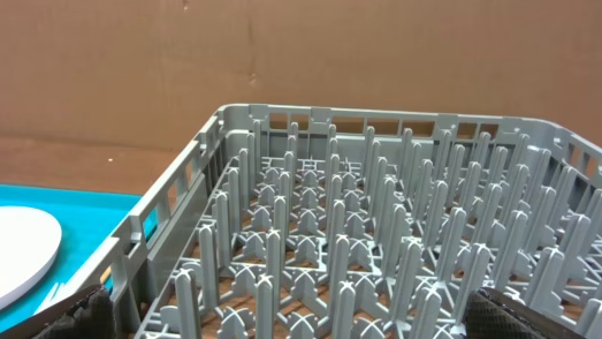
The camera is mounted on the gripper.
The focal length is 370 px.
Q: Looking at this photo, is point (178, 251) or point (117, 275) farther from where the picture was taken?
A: point (178, 251)
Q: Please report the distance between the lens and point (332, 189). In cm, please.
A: ~49.6 centimetres
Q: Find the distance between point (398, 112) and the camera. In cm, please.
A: ~55.3 centimetres
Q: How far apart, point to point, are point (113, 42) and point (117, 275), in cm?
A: ~46.5 centimetres
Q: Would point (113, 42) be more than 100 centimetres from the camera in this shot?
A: no
